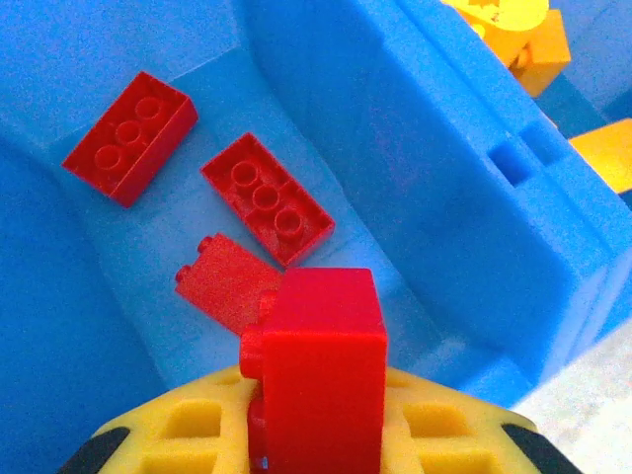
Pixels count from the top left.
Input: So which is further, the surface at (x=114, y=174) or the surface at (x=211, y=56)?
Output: The surface at (x=211, y=56)
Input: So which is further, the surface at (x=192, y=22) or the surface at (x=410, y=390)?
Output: The surface at (x=192, y=22)
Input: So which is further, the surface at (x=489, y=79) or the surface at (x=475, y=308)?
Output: The surface at (x=475, y=308)
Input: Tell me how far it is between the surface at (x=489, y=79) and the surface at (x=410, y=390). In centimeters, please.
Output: Roughly 8.0 cm
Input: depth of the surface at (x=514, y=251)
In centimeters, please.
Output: Roughly 10.2 cm
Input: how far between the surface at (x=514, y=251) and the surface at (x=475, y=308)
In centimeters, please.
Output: Roughly 4.6 cm
